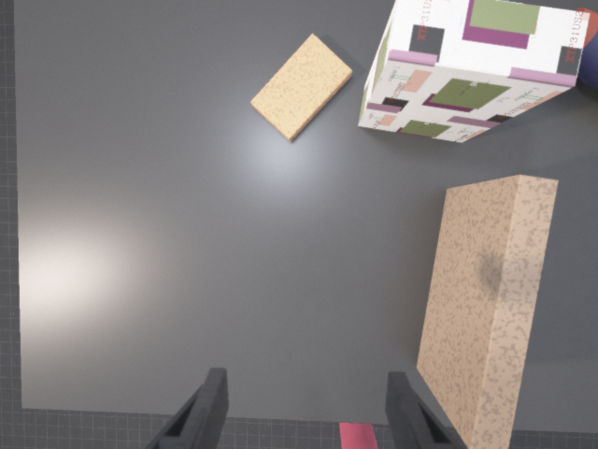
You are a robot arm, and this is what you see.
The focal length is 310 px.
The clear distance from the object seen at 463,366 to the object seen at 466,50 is 40 mm.
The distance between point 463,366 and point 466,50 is 179 mm.
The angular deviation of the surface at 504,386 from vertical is 90 degrees.
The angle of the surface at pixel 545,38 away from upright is 90 degrees.
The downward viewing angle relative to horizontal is 86 degrees.
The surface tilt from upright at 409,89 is 0 degrees.
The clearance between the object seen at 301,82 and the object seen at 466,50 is 14 mm.
